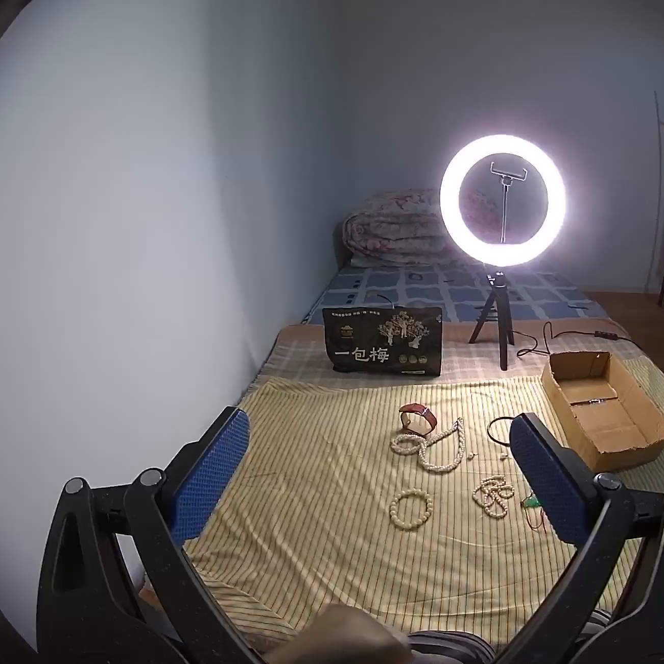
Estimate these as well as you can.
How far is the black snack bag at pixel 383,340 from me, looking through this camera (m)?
Around 0.631 metres.

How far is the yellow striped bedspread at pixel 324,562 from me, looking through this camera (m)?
Around 0.300 metres.

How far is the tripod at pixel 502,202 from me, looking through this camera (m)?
Around 0.557 metres.

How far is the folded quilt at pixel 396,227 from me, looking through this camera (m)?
Around 1.339 metres.

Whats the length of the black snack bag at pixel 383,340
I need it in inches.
I'd put the black snack bag at pixel 383,340 at 9.4 inches.

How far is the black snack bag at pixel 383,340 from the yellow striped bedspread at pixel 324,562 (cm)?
Roughly 42.8 centimetres in a straight line.

